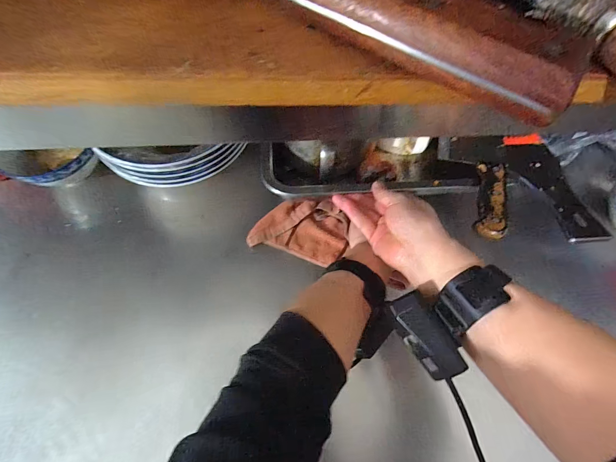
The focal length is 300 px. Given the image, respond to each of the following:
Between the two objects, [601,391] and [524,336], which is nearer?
[601,391]

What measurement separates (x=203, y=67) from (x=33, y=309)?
44.0cm

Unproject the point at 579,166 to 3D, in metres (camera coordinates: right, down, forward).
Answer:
(0.423, -0.100, 0.466)

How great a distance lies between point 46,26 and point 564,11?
0.753 ft

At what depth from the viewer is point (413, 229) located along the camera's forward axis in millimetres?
286

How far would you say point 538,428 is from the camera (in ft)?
0.697

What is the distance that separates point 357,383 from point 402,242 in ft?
1.384

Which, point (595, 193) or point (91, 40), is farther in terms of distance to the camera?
point (595, 193)

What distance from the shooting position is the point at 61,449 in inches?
12.84

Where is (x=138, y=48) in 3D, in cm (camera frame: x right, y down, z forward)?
(-7.1, -7.6, 12.5)

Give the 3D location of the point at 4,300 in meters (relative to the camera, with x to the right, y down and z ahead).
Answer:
(-0.381, 0.087, 0.376)

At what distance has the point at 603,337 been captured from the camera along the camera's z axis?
19.7 cm

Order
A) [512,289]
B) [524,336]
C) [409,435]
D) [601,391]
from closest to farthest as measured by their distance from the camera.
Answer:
[601,391] → [524,336] → [512,289] → [409,435]

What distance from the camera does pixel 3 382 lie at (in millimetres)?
354

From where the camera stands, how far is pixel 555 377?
7.56 inches

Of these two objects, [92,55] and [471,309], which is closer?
[92,55]

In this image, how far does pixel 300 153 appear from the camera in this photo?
0.399 meters

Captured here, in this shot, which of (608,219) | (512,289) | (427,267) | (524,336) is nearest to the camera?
(524,336)

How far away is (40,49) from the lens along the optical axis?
0.124 metres

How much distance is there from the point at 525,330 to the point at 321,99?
0.213m

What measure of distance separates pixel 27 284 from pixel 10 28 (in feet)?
1.267

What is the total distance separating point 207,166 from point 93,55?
0.262 metres

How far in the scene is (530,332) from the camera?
211 millimetres
